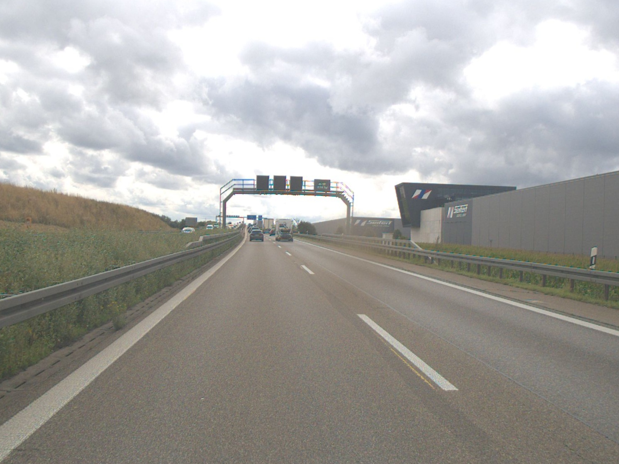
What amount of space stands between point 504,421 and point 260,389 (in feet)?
7.47

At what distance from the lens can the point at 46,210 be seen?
77052mm

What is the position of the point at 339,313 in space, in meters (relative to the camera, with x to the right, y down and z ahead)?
(0.58, 1.49, 12.86)

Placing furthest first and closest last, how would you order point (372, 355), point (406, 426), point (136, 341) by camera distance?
point (136, 341), point (372, 355), point (406, 426)

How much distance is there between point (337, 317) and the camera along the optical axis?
12.3 metres

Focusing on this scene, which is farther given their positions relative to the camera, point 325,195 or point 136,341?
point 325,195

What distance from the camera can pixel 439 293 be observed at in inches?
696

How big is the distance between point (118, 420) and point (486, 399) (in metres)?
3.38

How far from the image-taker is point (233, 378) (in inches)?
278

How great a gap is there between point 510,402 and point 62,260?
7.13 meters

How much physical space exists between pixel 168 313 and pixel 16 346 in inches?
224

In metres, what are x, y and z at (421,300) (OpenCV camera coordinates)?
(2.57, 1.52, 15.58)

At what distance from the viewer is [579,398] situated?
21.6 feet

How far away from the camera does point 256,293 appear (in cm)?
1679

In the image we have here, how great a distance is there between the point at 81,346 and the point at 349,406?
4507 mm

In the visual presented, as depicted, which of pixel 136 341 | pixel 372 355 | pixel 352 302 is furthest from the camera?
pixel 352 302

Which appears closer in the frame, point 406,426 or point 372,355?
point 406,426

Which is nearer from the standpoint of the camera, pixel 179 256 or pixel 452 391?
pixel 452 391

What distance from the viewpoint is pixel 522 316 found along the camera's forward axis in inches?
513

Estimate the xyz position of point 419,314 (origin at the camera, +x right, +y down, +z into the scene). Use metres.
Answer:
(2.11, 1.51, 13.06)

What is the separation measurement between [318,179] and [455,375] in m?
66.6

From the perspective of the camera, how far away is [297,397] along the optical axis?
635 cm

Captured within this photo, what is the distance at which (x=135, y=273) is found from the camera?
13768 mm
